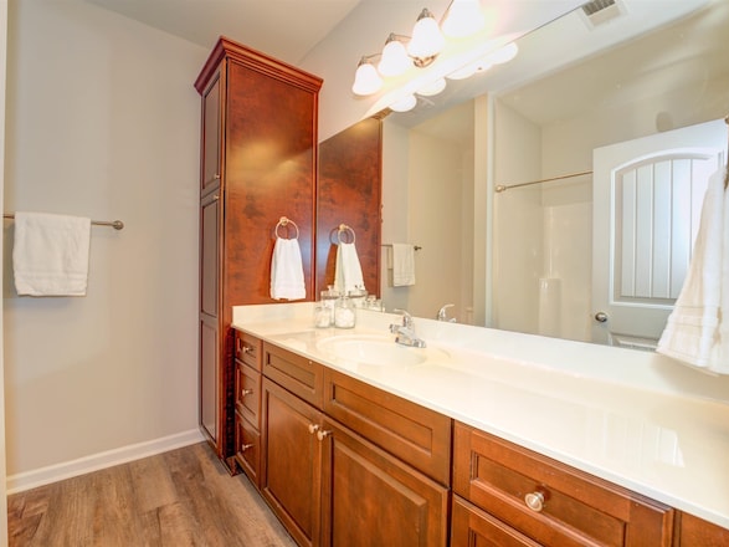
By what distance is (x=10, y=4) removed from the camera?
5.62 feet

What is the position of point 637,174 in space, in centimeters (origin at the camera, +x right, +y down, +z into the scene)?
(75, -27, 94)

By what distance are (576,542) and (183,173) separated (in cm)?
245

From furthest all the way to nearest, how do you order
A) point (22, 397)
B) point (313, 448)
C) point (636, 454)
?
1. point (22, 397)
2. point (313, 448)
3. point (636, 454)

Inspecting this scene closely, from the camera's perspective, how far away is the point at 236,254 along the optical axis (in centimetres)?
189

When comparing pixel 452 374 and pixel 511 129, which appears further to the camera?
pixel 511 129

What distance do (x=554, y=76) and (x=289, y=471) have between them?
5.53ft

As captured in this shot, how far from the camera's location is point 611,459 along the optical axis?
0.58m

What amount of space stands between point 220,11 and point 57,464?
2609 millimetres

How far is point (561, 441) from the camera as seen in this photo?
63 centimetres

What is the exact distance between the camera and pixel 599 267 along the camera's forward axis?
1003 millimetres

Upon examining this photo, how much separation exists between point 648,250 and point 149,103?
2.54 m

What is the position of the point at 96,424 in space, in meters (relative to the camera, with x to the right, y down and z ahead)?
(-1.51, 0.85, 1.94)

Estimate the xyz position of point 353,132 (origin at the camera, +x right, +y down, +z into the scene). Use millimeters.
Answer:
(-62, -782, 1900)

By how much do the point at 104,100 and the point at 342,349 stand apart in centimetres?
195

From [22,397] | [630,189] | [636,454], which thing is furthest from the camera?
[22,397]

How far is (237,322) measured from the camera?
74.5 inches

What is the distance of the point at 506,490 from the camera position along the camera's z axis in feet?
2.24

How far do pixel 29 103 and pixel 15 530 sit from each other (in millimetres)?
1984

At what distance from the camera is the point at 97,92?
6.28 ft

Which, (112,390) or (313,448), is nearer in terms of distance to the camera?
(313,448)

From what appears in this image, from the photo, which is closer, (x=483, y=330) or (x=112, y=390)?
(x=483, y=330)

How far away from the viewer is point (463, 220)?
136 cm
